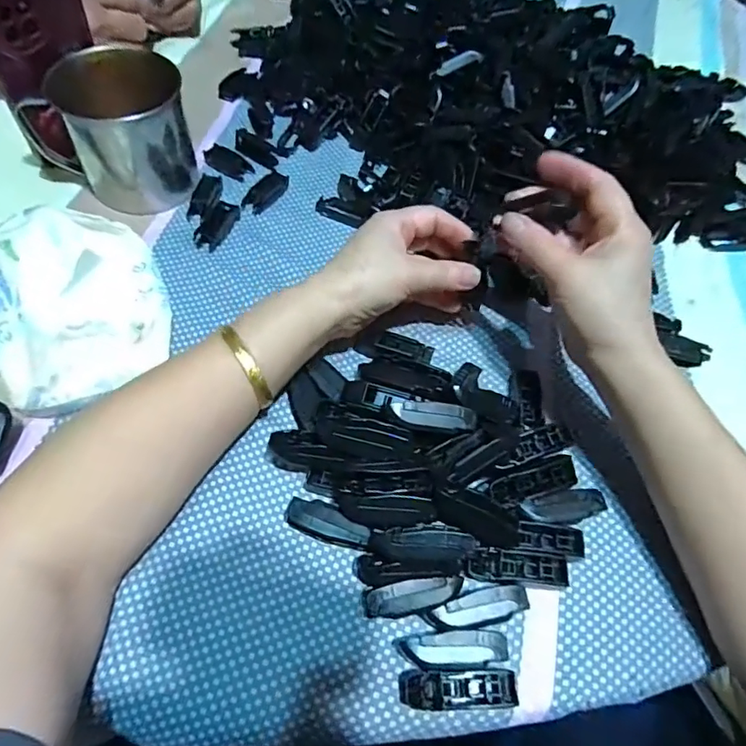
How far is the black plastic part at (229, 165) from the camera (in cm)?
45.5
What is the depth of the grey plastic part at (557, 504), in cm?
30.7
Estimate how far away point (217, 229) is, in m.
0.409
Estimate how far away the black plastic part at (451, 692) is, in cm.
26.1
